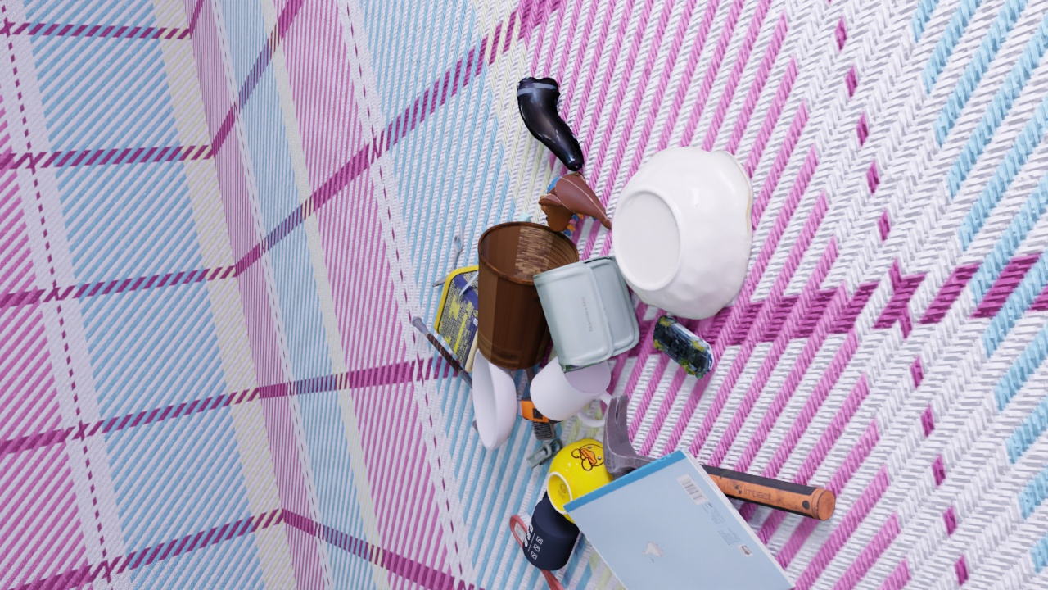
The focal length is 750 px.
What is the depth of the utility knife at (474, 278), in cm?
109.6
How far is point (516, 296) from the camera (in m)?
0.953
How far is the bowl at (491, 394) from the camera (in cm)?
109.3
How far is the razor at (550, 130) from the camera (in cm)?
95.3
